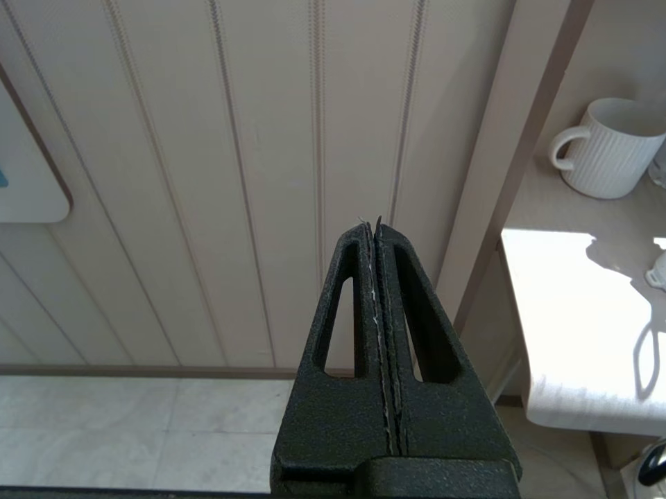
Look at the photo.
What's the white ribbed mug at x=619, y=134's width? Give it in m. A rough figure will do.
0.09 metres
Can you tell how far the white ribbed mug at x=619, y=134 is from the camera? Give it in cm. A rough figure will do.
49 centimetres
